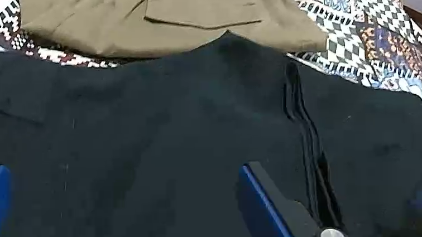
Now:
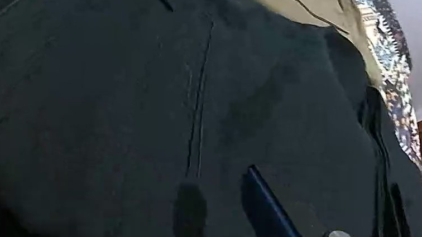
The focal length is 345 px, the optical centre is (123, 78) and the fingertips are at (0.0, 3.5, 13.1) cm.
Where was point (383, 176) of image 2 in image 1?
[311, 151]
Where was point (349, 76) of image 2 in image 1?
[255, 70]
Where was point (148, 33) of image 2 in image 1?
[22, 158]
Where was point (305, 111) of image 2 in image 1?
[178, 145]
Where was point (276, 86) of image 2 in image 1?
[149, 138]
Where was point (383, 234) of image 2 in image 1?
[319, 213]
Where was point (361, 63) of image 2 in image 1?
[266, 49]
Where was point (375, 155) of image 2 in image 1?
[300, 135]
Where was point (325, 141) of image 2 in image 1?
[207, 162]
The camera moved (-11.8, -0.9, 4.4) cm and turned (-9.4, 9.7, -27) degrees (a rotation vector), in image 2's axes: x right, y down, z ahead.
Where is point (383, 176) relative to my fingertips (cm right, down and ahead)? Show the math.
In image 1: (311, 151)
Lens distortion: too large to triangulate
Estimated depth ≈ 18.3 cm
Right of the camera ≈ 18.2 cm
Down from the camera ≈ 6.9 cm
Offset = (right, down, depth) − fingertips = (18.2, 6.9, 18.3) − (0.0, 3.5, 13.1) = (18.2, 3.4, 5.2) cm
Is that point where the fingertips would close? no
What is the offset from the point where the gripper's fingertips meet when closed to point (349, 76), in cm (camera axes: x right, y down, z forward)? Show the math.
In image 1: (255, 70)
Lens distortion: too large to triangulate
Estimated depth ≈ 23.1 cm
Right of the camera ≈ 17.9 cm
Down from the camera ≈ -0.2 cm
Offset = (right, down, depth) − fingertips = (17.9, -0.2, 23.1) − (0.0, 3.5, 13.1) = (17.9, -3.7, 10.0) cm
Is that point where the fingertips would close? no
